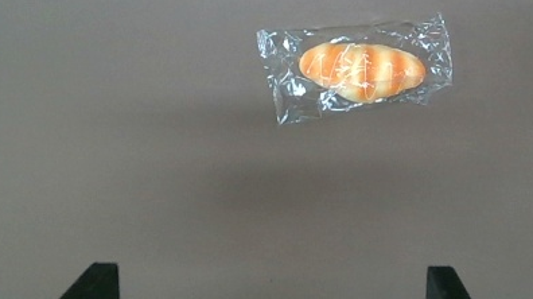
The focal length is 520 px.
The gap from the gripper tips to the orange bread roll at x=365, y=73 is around 36.8 cm.
